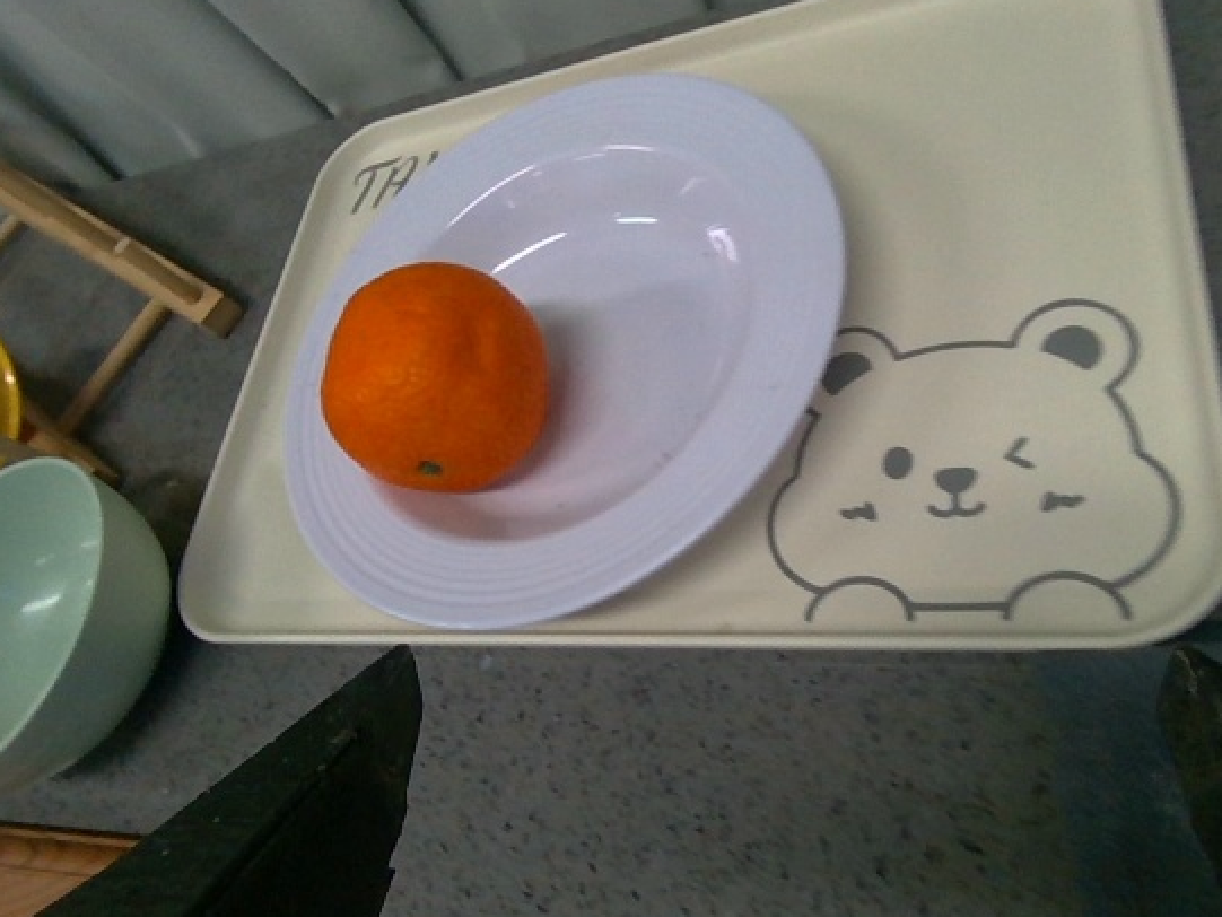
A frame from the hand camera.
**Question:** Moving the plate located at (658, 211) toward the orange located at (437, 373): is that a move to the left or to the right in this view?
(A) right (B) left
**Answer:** B

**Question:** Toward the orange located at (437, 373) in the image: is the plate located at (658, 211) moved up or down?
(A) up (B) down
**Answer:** B

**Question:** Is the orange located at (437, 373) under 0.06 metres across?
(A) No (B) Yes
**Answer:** A

